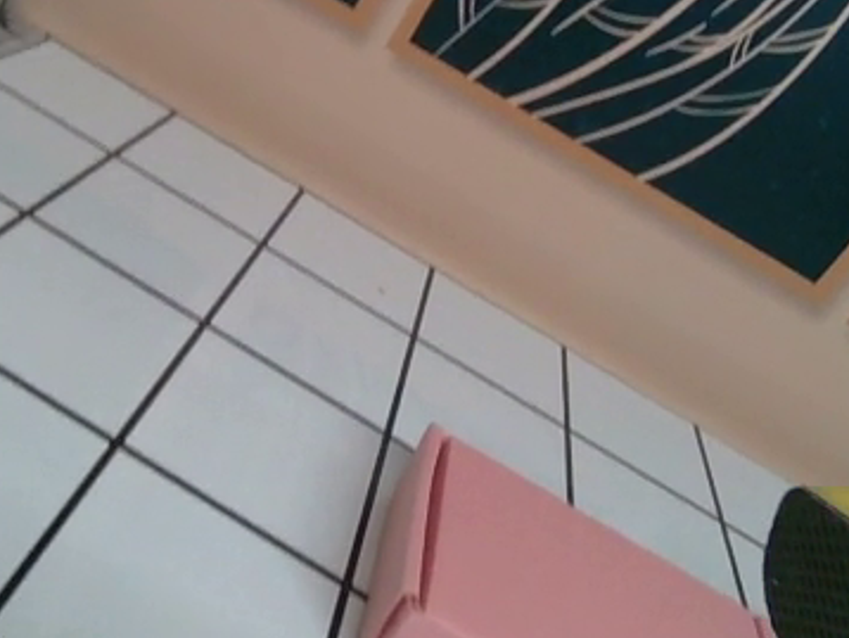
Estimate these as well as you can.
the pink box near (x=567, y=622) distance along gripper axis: 6 inches
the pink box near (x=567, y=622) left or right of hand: right
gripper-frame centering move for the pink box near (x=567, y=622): right 3 inches and down 8 inches
